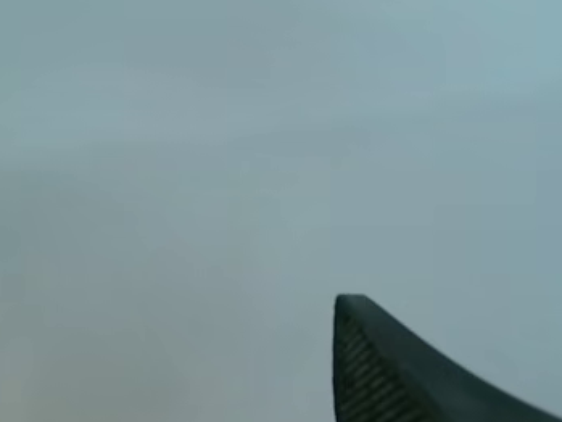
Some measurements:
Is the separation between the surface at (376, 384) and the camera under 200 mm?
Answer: Yes
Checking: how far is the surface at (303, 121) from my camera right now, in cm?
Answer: 23.8 cm
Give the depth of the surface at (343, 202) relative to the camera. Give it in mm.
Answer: 262 mm
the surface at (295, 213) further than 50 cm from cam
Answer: No
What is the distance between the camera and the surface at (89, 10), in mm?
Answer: 218 mm
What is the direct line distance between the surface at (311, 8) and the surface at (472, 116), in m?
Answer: 0.071 m
